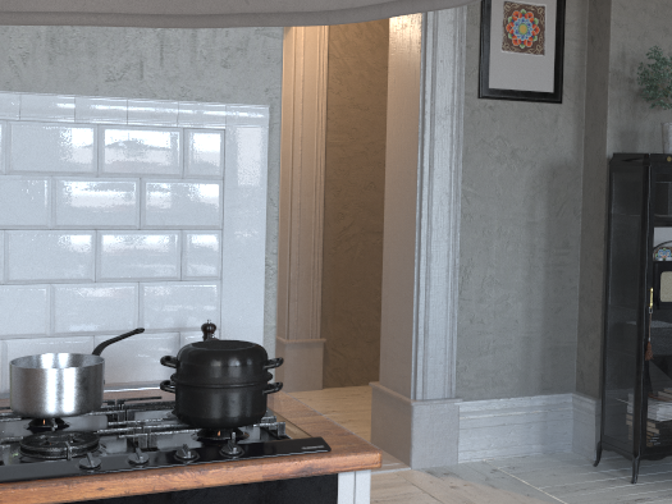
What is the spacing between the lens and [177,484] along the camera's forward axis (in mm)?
2002

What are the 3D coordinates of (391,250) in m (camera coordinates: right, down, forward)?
(0.26, -0.01, 5.42)

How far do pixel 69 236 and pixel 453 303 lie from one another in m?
2.84

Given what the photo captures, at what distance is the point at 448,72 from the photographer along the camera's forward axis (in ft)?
16.8

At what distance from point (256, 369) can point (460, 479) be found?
10.0ft

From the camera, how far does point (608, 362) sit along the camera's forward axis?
5.14 metres

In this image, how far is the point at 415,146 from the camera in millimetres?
5153

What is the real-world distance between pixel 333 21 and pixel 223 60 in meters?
2.27

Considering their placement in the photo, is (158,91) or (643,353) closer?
(158,91)

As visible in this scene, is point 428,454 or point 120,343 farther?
point 428,454

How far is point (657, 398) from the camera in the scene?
195 inches

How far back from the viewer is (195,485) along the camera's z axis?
6.60 ft

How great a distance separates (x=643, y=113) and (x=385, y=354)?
170 cm

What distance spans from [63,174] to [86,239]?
154mm

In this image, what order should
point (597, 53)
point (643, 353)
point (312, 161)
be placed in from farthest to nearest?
point (312, 161), point (597, 53), point (643, 353)

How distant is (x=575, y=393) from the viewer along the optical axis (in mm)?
5456

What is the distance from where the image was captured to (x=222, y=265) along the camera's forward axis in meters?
2.76

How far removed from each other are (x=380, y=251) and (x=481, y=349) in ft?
6.05

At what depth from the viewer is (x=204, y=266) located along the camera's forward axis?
2.74 metres

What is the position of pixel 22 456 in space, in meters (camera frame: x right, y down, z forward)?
(-0.54, 0.35, 2.07)

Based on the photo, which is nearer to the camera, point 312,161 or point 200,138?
point 200,138

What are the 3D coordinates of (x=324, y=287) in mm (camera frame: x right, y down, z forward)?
(-64, 211, 6945)

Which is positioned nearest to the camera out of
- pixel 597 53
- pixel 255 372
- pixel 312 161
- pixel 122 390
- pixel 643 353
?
pixel 255 372
